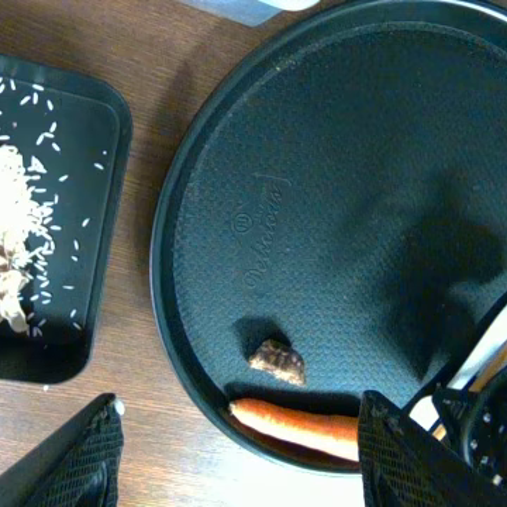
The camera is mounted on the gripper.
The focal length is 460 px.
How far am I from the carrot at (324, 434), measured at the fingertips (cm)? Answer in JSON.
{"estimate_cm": 28.0}

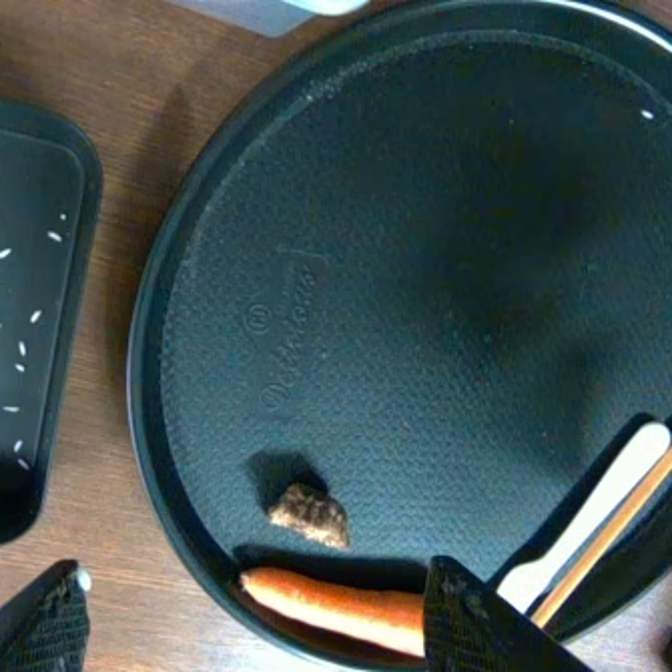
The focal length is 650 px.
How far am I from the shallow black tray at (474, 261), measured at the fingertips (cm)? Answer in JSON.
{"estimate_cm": 27.4}

